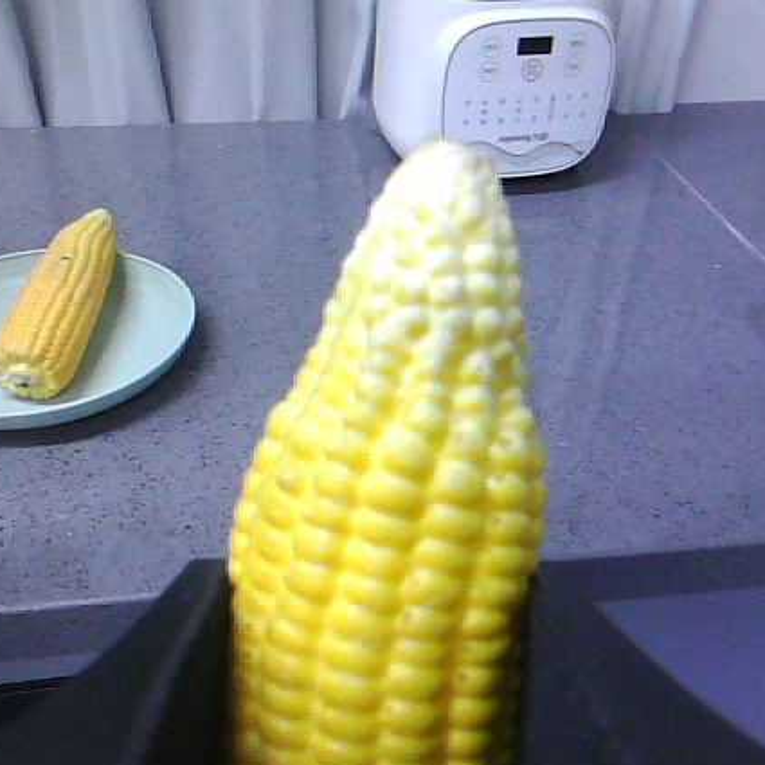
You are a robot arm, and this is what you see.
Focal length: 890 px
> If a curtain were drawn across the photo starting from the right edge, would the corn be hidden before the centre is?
no
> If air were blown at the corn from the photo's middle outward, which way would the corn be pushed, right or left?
left
